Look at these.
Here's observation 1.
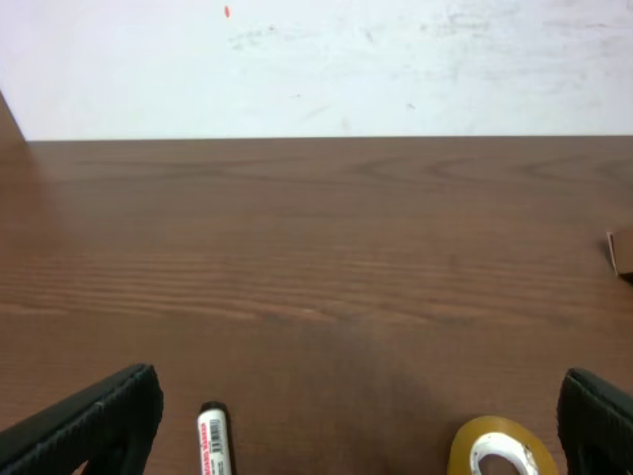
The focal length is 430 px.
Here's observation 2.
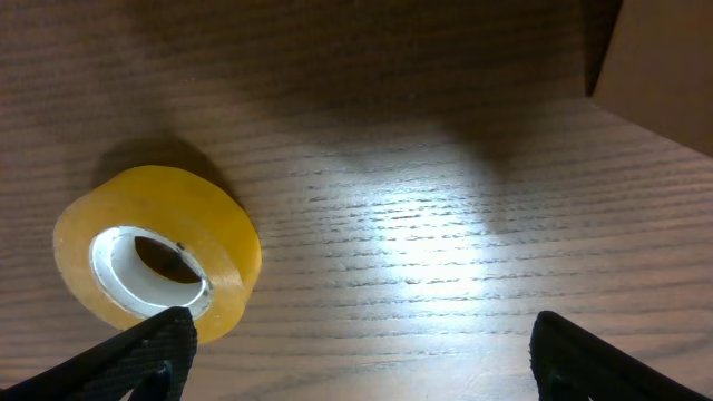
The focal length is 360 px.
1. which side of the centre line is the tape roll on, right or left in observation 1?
right
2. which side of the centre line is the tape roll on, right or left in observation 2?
left
